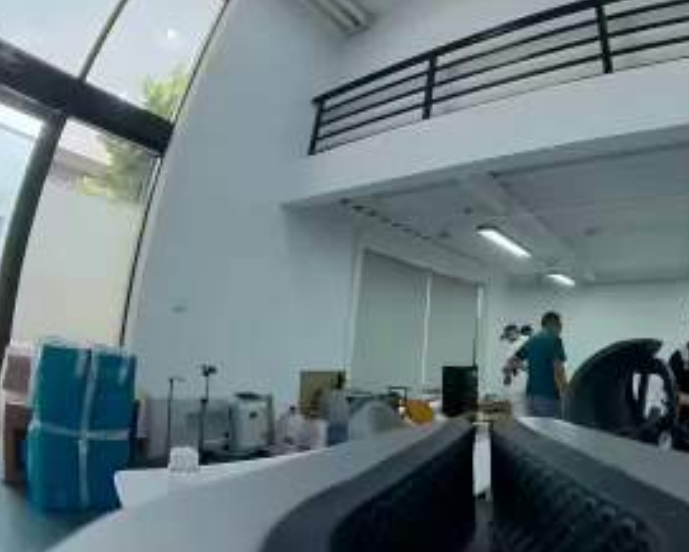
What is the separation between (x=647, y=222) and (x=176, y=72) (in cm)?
506.2

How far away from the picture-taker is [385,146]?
118.32 inches

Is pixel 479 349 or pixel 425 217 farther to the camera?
pixel 479 349

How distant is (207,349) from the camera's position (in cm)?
356.3

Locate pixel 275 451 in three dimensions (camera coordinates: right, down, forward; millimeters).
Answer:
(-683, 1604, 3581)

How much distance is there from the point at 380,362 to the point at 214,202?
275.3 centimetres

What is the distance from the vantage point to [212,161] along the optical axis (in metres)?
3.59

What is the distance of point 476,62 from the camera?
2.71 m

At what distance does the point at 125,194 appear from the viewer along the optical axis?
10.794ft

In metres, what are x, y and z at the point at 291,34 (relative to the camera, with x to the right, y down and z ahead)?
(-0.738, -2.655, 3.975)

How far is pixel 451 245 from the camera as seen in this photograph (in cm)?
558.3

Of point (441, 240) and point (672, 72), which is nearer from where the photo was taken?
point (672, 72)

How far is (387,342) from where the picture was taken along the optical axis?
16.598 ft

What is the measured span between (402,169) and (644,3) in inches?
86.32

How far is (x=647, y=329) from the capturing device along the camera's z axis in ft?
16.28

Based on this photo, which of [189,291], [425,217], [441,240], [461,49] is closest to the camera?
[461,49]

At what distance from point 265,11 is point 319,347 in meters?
3.68

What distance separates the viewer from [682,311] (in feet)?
14.99

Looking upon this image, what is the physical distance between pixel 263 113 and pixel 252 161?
521mm

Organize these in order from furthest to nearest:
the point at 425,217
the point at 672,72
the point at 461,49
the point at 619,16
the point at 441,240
1. the point at 441,240
2. the point at 425,217
3. the point at 461,49
4. the point at 619,16
5. the point at 672,72

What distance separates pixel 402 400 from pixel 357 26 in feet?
15.52

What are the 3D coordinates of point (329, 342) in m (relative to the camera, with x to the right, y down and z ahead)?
(-0.179, 0.730, 4.389)

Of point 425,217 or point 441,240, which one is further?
point 441,240
